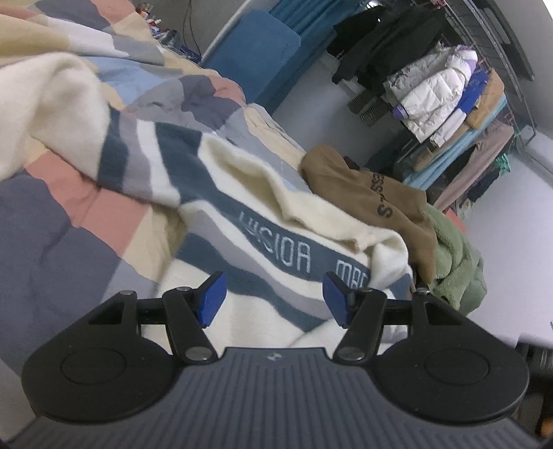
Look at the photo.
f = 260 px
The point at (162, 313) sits 8.7 cm from the camera.
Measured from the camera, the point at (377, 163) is 234.6 cm away.
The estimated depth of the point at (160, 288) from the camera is 22.5 cm.
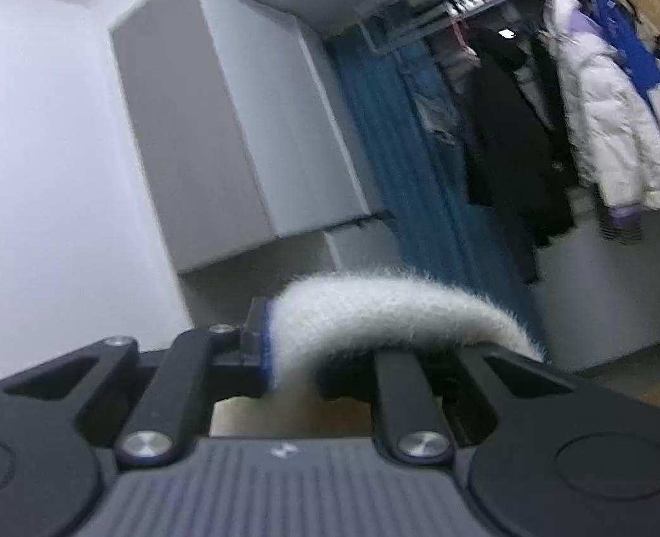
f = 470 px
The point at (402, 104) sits 251.3 cm from the camera.
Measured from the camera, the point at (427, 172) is 251.8 cm away.
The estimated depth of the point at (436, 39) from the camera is 228.4 cm.
